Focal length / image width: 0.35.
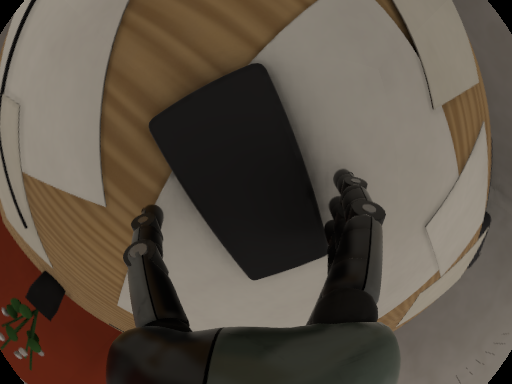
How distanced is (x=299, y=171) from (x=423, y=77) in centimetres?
20.3

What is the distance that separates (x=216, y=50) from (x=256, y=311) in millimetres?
378

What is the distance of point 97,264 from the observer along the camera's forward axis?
0.232 m

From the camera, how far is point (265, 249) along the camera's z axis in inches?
6.71

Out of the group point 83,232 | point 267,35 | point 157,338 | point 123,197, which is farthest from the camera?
point 83,232

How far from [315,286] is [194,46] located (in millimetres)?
344

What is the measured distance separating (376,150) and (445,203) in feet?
0.738

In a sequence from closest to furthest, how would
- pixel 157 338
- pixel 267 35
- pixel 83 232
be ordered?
pixel 157 338
pixel 267 35
pixel 83 232

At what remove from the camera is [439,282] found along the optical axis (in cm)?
39.9

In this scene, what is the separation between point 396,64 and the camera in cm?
11.4

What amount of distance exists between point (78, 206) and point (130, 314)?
35.3 cm

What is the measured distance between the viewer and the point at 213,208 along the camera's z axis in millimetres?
147

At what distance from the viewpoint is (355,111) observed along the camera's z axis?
14.0cm

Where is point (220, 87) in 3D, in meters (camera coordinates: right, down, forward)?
(-0.024, -0.070, 0.106)

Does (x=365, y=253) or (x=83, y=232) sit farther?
(x=83, y=232)

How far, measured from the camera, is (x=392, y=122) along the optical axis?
14.4cm

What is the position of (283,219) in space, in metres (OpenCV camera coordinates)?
(0.024, 0.024, 0.155)

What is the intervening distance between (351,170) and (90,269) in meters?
0.487

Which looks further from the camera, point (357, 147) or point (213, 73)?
point (357, 147)

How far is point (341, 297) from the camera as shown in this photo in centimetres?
3.7

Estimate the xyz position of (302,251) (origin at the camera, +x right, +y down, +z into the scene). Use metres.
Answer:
(0.048, 0.061, 0.175)

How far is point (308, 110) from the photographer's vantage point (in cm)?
14.0

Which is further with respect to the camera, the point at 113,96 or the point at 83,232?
the point at 83,232
